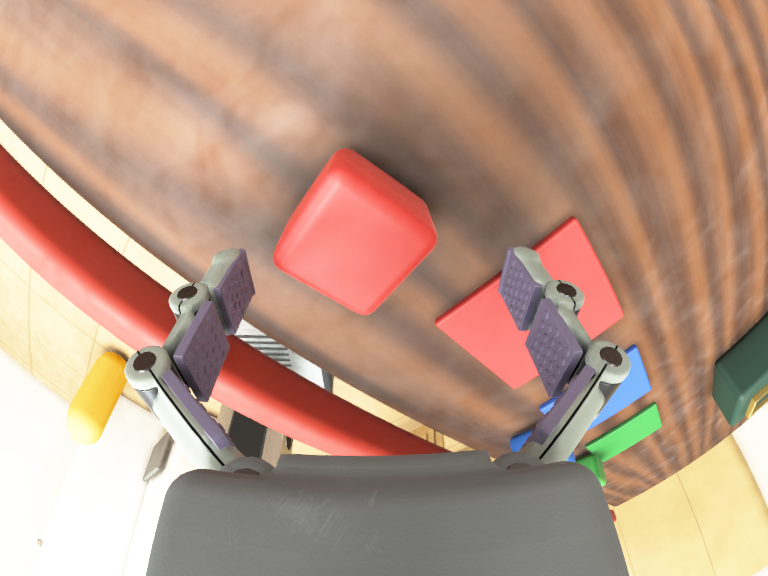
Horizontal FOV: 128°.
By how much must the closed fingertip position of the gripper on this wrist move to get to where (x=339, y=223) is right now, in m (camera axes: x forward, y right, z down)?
(-0.020, -0.013, -0.015)

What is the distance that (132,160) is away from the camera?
0.438 ft

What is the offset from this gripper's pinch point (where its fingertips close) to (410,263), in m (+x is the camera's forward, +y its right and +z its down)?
(-0.009, 0.013, -0.001)

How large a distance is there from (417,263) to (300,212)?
4.8 cm

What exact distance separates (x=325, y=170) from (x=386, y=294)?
5.5cm

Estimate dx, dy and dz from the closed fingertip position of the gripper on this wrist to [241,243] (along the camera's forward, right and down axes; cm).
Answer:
(2.7, -7.1, -1.5)

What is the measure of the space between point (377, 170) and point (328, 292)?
2.13 inches

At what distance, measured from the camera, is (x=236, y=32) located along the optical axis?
106mm

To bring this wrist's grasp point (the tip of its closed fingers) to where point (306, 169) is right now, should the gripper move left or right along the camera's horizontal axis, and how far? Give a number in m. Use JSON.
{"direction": "left", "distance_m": 0.032}

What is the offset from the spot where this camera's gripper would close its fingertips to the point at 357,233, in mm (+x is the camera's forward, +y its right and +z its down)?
(-18, -7, -11)

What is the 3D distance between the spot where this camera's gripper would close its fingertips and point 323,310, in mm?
67

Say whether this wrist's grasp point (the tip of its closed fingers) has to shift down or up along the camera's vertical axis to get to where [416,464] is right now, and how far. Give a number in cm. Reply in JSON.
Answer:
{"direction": "down", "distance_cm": 3.8}

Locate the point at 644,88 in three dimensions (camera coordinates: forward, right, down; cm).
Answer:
(11.8, 13.2, -10.1)

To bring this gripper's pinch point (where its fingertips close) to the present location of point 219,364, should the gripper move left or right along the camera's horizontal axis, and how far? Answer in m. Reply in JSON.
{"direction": "left", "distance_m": 0.053}

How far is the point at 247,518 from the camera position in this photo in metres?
0.039

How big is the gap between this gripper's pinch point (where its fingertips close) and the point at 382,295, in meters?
0.011

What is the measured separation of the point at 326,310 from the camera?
0.638ft

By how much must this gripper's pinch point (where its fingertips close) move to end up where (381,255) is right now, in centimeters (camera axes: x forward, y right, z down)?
(-1.2, 0.2, -0.4)

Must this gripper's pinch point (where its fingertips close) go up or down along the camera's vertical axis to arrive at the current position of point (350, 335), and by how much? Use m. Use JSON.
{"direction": "down", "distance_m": 0.037}

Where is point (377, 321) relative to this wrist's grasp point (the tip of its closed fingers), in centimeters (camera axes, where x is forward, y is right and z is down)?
(6.1, -0.1, 2.8)
